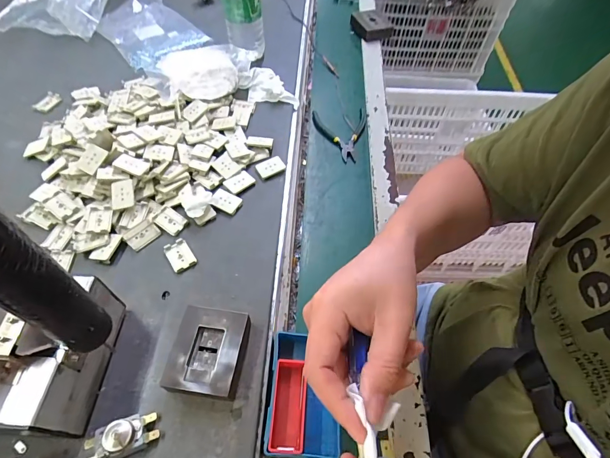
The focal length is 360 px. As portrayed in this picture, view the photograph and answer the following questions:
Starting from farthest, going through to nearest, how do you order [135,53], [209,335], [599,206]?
1. [135,53]
2. [209,335]
3. [599,206]

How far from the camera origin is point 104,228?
1.430ft

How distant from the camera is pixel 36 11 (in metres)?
0.660

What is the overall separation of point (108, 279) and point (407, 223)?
1.097 feet

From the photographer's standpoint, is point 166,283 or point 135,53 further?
point 135,53

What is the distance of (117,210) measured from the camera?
17.92 inches

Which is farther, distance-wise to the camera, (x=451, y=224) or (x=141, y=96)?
(x=141, y=96)

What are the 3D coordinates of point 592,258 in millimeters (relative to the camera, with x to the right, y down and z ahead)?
(217, 22, 275)

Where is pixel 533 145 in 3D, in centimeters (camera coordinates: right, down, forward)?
(20.2, -7.4, 32.3)

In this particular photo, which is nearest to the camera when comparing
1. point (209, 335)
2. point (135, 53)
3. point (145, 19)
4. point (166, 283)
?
point (209, 335)

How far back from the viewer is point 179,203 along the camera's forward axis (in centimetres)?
46.9

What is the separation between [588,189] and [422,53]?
55.68 inches

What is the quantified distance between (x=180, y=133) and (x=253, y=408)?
0.376 meters

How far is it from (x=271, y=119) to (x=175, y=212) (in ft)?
0.730

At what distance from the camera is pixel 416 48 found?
146.9cm

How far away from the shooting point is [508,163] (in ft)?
1.149

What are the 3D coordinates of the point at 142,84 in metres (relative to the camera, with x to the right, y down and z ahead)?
(-0.262, -0.233, 0.588)

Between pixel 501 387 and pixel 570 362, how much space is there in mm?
76

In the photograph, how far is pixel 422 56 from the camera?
1.489 metres

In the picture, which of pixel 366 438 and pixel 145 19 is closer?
pixel 366 438

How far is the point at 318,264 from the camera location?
1.607 feet

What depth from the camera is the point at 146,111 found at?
54.2 centimetres

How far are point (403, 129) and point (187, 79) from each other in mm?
635
